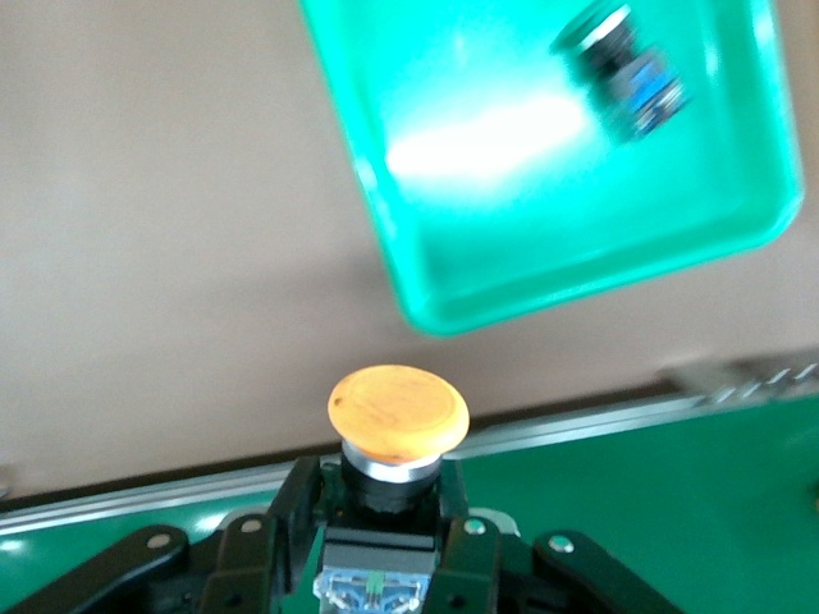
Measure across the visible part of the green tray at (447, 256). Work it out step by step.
True size ≈ 25.6 cm
Edge pixels: (355, 174), (780, 52)
Size in the image = √((780 - 355)² + (174 - 52)²) = 442 px
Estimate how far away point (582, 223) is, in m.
0.331
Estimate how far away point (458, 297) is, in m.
0.345
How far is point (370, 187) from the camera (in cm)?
31.6
